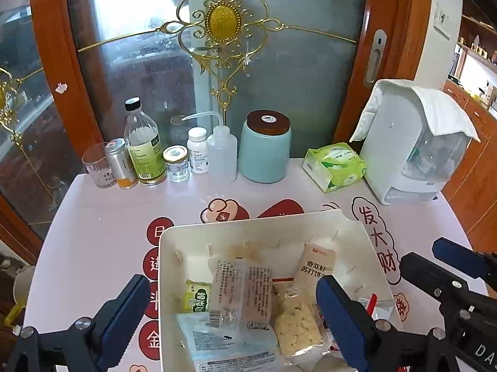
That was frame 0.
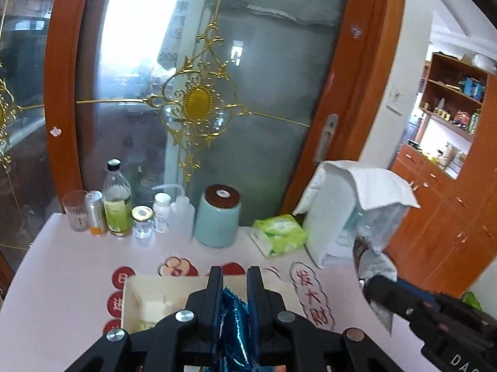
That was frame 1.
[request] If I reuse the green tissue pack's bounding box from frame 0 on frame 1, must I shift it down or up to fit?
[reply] down
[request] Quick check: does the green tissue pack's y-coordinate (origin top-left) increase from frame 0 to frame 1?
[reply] yes
